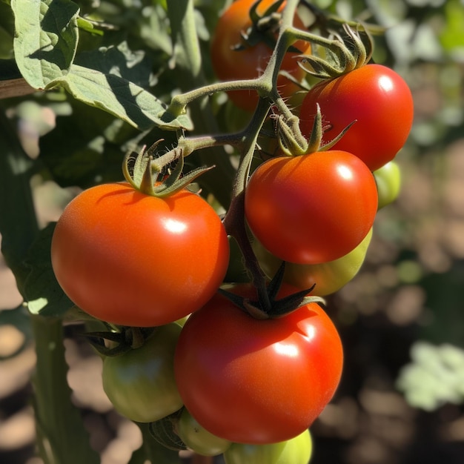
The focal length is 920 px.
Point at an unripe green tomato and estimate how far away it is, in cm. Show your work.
Pixel: (316, 271)
Endpoints: (262, 270), (360, 267)
Size in the image = √((360 - 262)² + (270 - 267)²) = 98 px
True size ≈ 4.3 cm
Depth = focal length · true size / size in the image = 920 · 4.3 / 98 = 40.4 cm
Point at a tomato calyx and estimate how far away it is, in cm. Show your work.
Pixel: (271, 299)
Endpoints: (221, 294), (322, 298)
Size in the image = √((322 - 221)² + (298 - 294)²) = 101 px
True size ≈ 4.0 cm
Depth = focal length · true size / size in the image = 920 · 4.0 / 101 = 36.4 cm
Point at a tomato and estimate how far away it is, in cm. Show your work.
Pixel: (138, 255)
Endpoints: (51, 249), (227, 259)
Size in the image = √((227 - 51)² + (259 - 249)²) = 176 px
True size ≈ 6.5 cm
Depth = focal length · true size / size in the image = 920 · 6.5 / 176 = 34.0 cm
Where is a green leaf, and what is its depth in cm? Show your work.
Pixel: (121, 98)
Endpoints: (67, 75), (191, 128)
Size in the image = √((191 - 67)² + (128 - 75)²) = 135 px
True size ≈ 5.4 cm
Depth = focal length · true size / size in the image = 920 · 5.4 / 135 = 36.8 cm
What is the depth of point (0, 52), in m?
0.489
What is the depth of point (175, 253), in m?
0.336
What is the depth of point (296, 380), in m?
0.360
